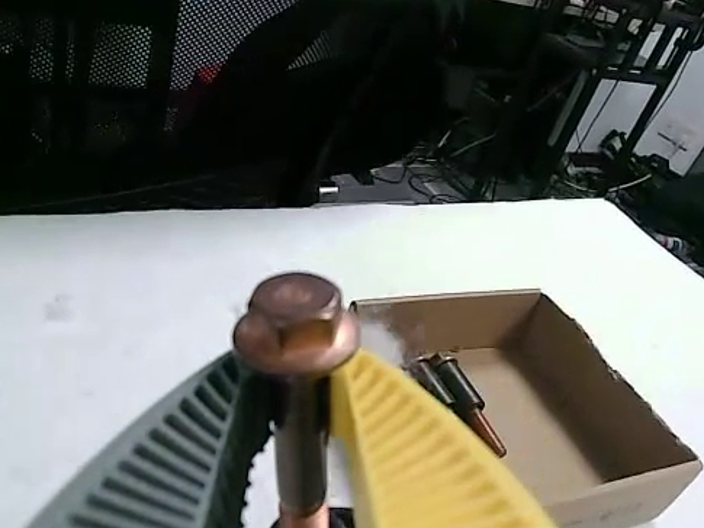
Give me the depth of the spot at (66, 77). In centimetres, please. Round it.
Roughly 52 centimetres from the viewpoint.

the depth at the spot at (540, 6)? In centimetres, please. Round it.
The camera is 191 centimetres from the spot at (540, 6).

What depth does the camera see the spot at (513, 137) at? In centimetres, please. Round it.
Its depth is about 217 centimetres.

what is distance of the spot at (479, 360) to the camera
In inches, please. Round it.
The camera is 18 inches from the spot at (479, 360).

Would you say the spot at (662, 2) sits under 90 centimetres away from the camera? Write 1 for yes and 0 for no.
0

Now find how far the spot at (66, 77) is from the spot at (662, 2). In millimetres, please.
Straight line: 1620 millimetres.

